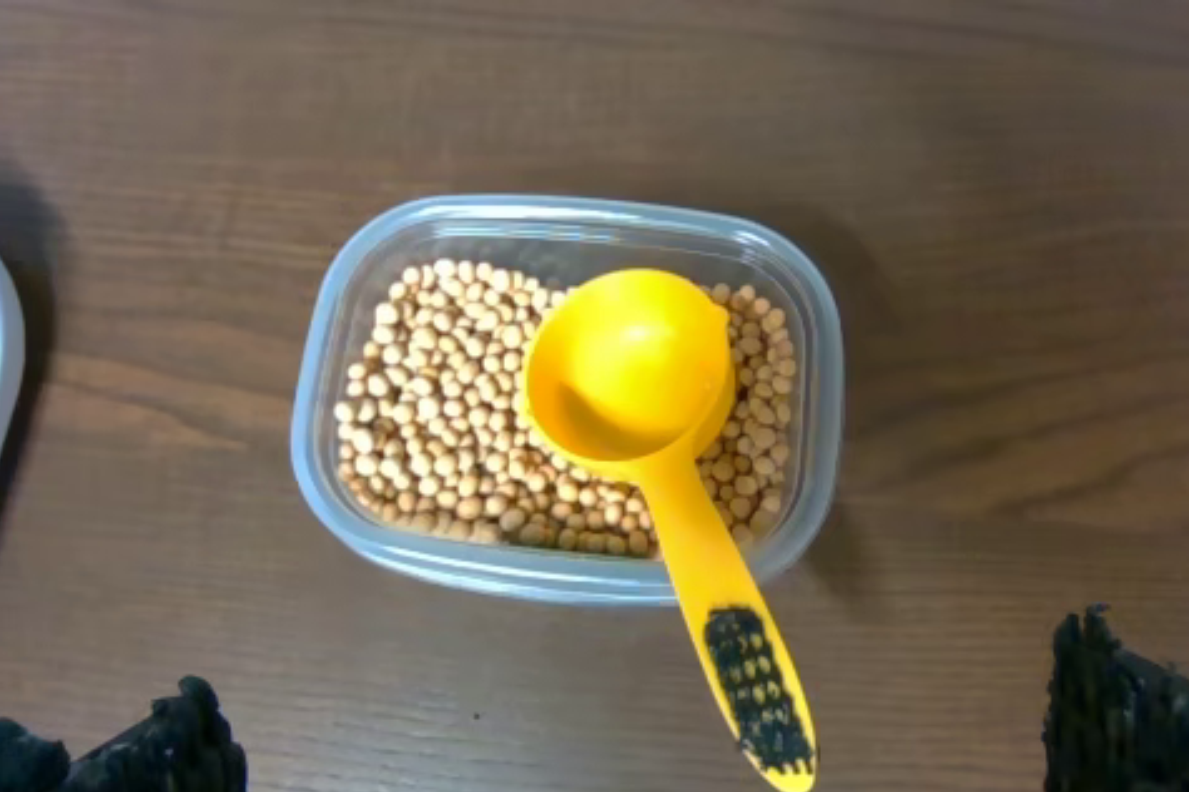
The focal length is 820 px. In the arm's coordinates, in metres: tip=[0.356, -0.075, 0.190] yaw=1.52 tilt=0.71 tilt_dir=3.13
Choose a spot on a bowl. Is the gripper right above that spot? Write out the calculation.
Bowl: at (565, 239)
Going straight down, the gripper lands at: (635, 704)
Offset right in the picture: about -0.021 m
Offset up in the picture: about 0.143 m
Picture right, in the arm's axes = (cos(yaw), sin(yaw)) = (cos(1.52), sin(1.52)) = (0.051, 0.999)
Picture up, in the arm's axes = (-sin(yaw), cos(yaw)) = (-0.999, 0.051)
Move = offset right * picture right + offset up * picture up = -0.021 * (0.051, 0.999) + 0.143 * (-0.999, 0.051) = (-0.144, -0.014) m
Goal = tip + move = (0.356, -0.075) + (-0.144, -0.014) = (0.212, -0.089) m
Length of the move = sqrt((-0.144)^2 + (-0.014)^2) = 0.145 m
Lined up (within 0.02 m)? 0.145 >= 0.02, so no
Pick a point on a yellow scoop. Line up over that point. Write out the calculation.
Yellow scoop: at (628, 364)
Going straight down, the gripper lands at: (635, 704)
Offset right in the picture: about -0.001 m
Offset up in the picture: about 0.106 m
Picture right, in the arm's axes = (cos(yaw), sin(yaw)) = (cos(1.52), sin(1.52)) = (0.051, 0.999)
Picture up, in the arm's axes = (-sin(yaw), cos(yaw)) = (-0.999, 0.051)
Move = offset right * picture right + offset up * picture up = -0.001 * (0.051, 0.999) + 0.106 * (-0.999, 0.051) = (-0.106, 0.004) m
Goal = tip + move = (0.356, -0.075) + (-0.106, 0.004) = (0.250, -0.071) m
Length of the move = sqrt((-0.106)^2 + 0.004^2) = 0.106 m
Lined up already (within 0.02 m)? 0.106 >= 0.02, so no
